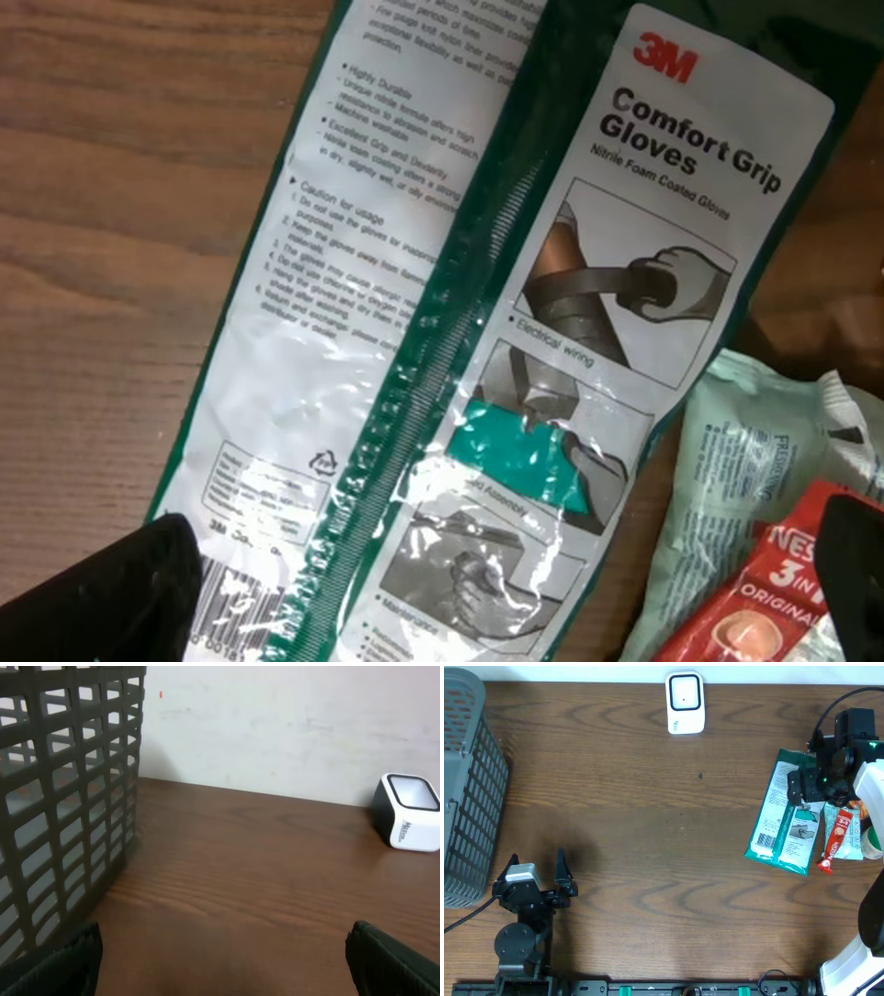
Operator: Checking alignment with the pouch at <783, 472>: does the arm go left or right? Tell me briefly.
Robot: Right, as far as I can tell.
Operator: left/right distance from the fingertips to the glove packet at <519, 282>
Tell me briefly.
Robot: Estimate: 0.006 m right.
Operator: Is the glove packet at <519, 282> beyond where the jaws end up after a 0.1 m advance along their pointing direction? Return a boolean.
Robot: false
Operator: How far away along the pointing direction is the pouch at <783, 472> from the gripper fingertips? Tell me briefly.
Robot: About 0.065 m along the axis.
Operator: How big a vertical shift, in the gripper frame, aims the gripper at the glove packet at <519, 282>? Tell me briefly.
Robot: Target offset 0.015 m up.
